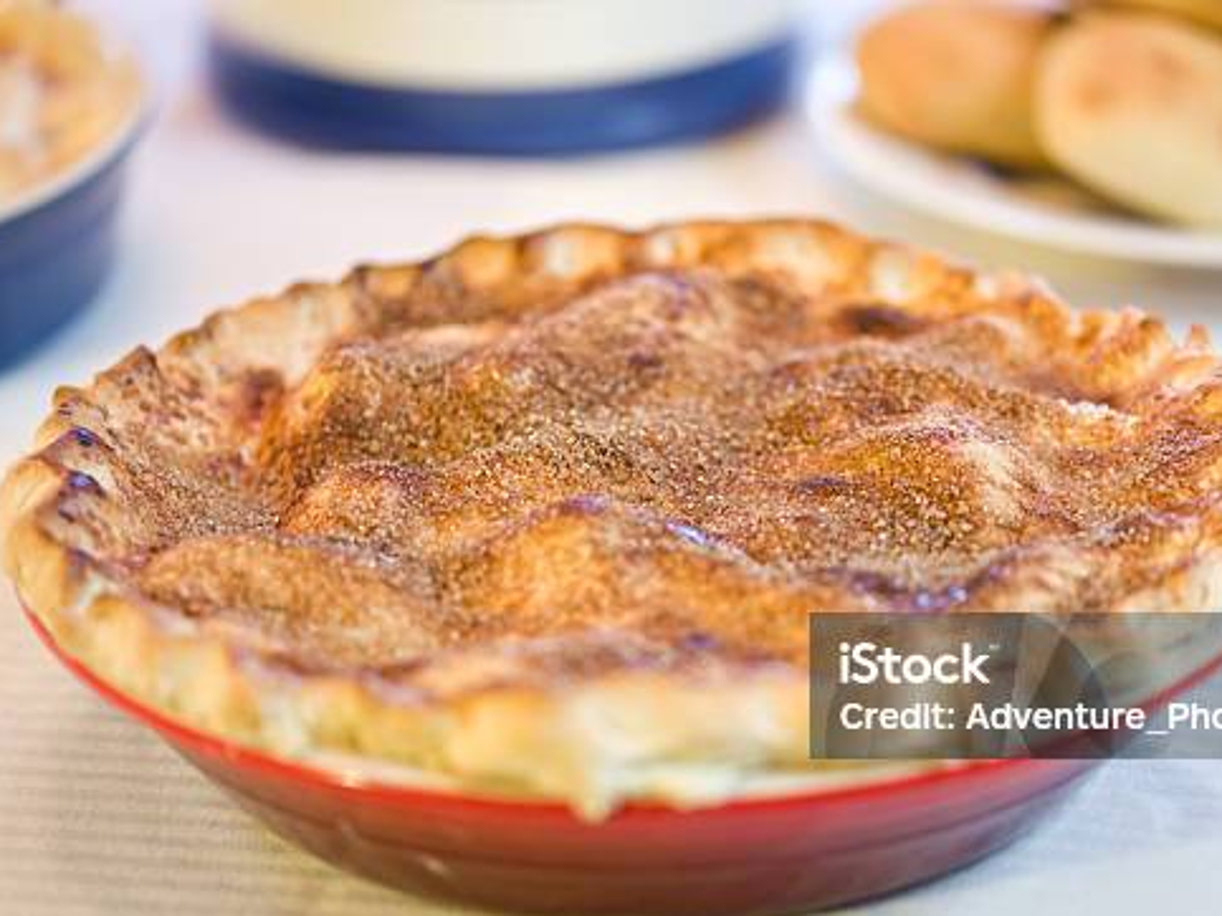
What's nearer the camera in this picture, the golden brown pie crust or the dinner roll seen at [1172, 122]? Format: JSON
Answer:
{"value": "golden brown pie crust"}
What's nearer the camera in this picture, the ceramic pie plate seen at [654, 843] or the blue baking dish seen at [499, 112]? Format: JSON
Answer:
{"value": "ceramic pie plate"}
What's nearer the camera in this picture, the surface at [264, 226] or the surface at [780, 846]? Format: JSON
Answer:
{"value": "surface at [780, 846]"}
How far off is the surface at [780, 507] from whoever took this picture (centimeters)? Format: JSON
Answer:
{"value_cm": 63}
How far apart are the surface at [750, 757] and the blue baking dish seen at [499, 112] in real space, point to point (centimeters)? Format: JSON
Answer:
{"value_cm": 45}
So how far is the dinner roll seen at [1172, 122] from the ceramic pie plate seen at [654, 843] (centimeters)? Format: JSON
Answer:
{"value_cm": 35}
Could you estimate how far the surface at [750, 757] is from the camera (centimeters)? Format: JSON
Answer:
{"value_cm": 56}
